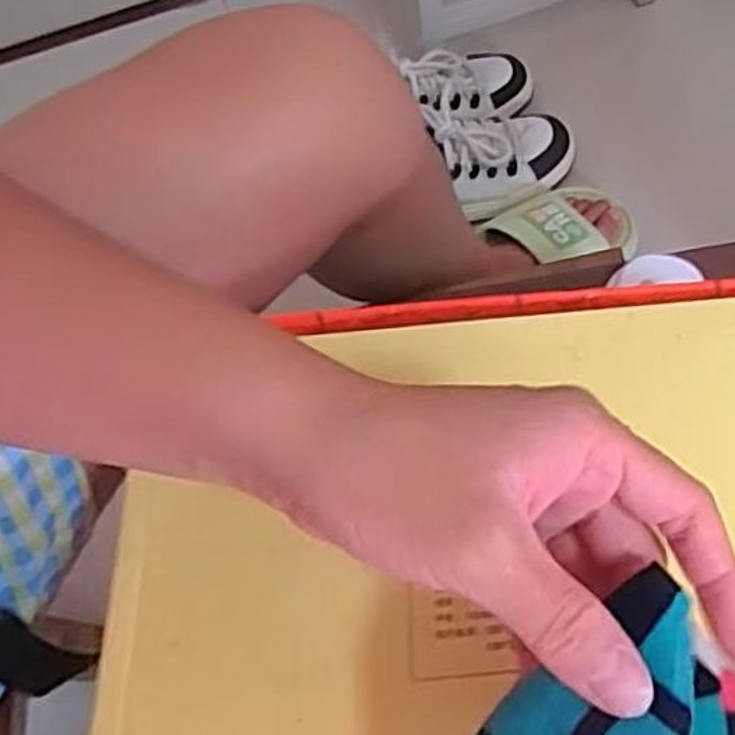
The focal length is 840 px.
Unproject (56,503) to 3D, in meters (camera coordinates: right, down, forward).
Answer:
(-0.130, 0.053, 0.426)

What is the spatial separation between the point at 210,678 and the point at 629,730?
0.168 meters

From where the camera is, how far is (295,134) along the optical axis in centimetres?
37.0

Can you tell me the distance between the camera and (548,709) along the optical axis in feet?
0.781

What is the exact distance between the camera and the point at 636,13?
0.945 meters

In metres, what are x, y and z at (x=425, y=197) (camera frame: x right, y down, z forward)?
(0.039, -0.111, 0.537)

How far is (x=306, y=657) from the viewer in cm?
33.3

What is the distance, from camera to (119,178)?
14.61 inches

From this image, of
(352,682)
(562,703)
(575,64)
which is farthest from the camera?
(575,64)

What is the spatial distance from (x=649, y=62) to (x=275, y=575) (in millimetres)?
947

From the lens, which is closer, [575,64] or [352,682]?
[352,682]

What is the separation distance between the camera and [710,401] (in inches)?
12.62

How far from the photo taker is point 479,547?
8.64 inches

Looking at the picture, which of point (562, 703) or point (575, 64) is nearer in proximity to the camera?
point (562, 703)

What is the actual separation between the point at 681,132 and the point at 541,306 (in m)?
0.856

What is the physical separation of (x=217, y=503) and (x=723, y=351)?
0.203 metres

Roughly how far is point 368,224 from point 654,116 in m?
0.762

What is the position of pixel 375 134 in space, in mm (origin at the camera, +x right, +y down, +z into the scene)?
(4, -110, 388)

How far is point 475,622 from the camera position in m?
0.318

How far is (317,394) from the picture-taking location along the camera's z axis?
0.242 meters

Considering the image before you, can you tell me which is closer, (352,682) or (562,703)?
(562,703)

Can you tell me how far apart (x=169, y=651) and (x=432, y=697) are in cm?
9.8

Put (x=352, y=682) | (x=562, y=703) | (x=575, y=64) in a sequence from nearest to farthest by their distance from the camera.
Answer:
(x=562, y=703) → (x=352, y=682) → (x=575, y=64)
